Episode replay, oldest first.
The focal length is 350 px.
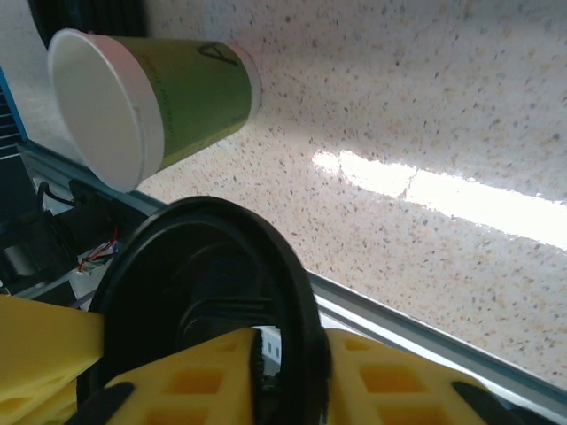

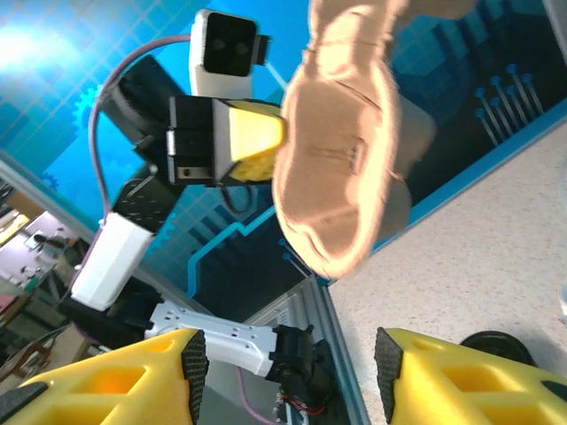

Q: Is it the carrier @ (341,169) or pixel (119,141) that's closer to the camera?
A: The carrier @ (341,169)
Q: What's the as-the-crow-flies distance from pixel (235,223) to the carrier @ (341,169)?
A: 62.2 centimetres
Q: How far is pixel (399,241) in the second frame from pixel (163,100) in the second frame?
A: 59.8 centimetres
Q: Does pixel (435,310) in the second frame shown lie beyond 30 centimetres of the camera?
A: Yep
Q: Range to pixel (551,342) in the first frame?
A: 19.8 centimetres
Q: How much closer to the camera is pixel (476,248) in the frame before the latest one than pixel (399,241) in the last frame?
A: 55.8 centimetres
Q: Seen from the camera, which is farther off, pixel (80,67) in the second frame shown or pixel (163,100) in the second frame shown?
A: Pixel (80,67) in the second frame shown
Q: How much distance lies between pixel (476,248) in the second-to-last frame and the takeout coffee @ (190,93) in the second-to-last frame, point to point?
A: 18.8 centimetres
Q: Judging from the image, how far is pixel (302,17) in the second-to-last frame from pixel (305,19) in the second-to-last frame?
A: 0.2 centimetres
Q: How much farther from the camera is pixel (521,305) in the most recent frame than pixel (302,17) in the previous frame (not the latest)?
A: 28.5 centimetres
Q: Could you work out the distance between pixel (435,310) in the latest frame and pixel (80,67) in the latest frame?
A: 76.2 centimetres
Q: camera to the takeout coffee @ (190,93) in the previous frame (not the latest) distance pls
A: 19.5 centimetres
